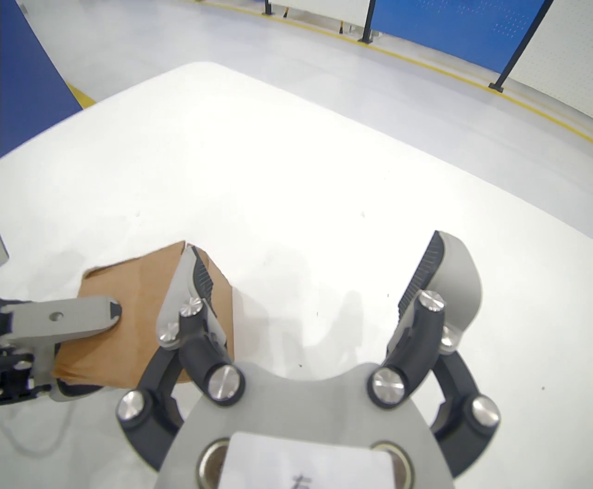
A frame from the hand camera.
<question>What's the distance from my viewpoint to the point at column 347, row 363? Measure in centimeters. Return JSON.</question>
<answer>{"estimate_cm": 19.9}</answer>
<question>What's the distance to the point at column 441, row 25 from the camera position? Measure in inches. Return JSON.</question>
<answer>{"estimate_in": 81.9}</answer>
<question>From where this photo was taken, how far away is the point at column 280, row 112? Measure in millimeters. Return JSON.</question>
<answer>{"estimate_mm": 406}</answer>
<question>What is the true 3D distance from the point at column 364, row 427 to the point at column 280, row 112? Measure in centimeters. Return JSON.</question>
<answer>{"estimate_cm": 44.9}</answer>
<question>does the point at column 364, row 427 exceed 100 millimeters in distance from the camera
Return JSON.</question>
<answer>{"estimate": false}</answer>
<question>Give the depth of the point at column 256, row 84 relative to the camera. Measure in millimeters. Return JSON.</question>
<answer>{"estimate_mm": 455}</answer>
